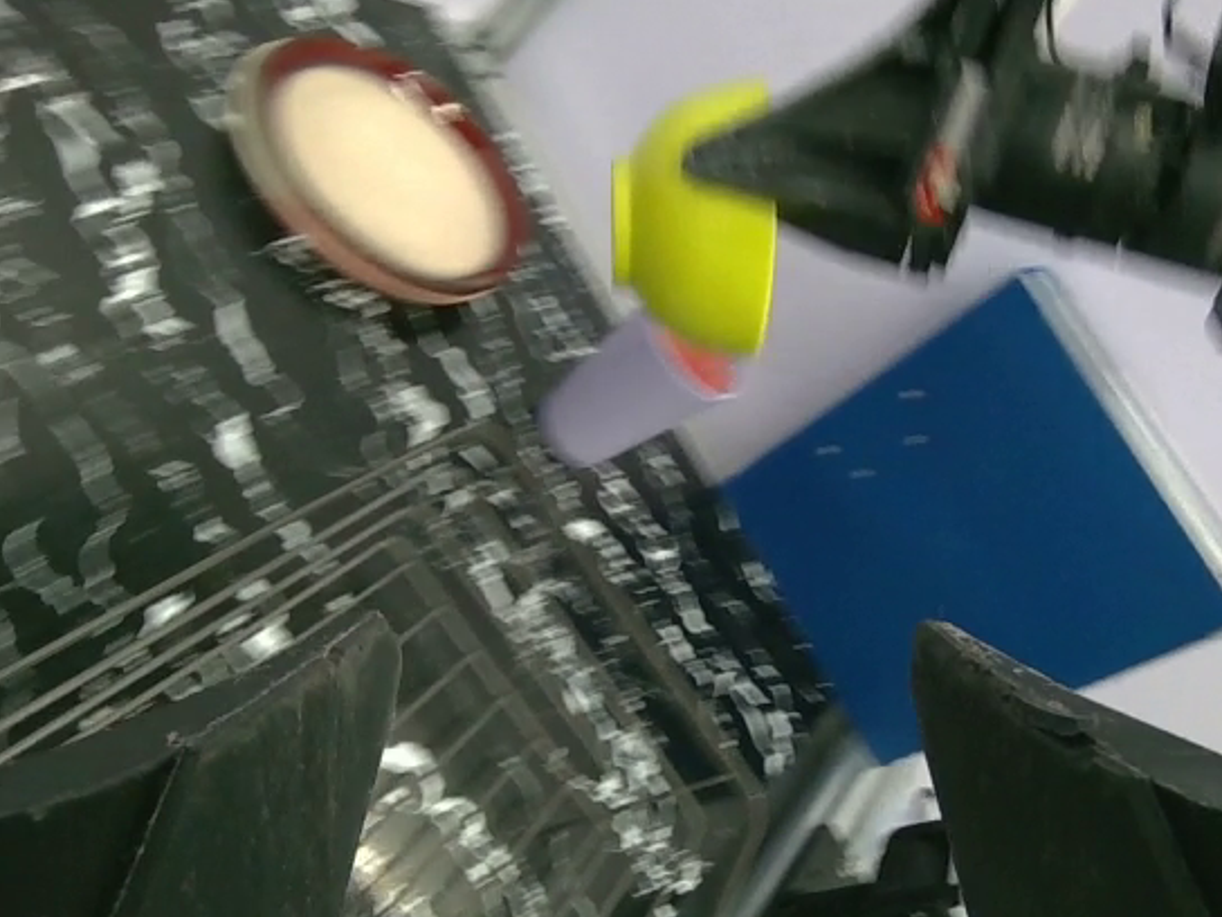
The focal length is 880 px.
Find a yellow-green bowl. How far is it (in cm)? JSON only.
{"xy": [692, 239], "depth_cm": 32.8}
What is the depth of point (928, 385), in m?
0.661
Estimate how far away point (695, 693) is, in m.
0.632
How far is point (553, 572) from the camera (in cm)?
58.0
